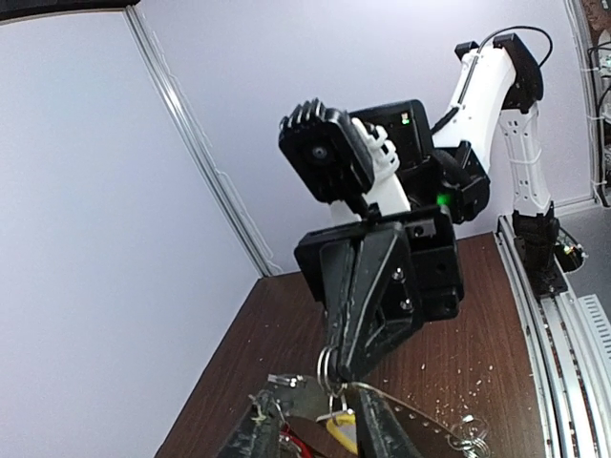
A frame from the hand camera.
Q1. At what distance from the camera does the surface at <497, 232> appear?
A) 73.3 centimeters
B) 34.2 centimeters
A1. A) 73.3 centimeters

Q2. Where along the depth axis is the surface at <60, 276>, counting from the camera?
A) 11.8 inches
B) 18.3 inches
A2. B) 18.3 inches

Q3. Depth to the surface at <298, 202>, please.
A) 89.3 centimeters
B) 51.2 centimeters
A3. A) 89.3 centimeters

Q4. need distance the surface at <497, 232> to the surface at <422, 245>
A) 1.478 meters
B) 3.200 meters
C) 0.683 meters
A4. C) 0.683 meters

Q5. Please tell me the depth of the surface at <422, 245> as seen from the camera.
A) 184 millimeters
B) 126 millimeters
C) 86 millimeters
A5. A) 184 millimeters

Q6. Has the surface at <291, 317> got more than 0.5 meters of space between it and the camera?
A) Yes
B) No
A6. A) Yes

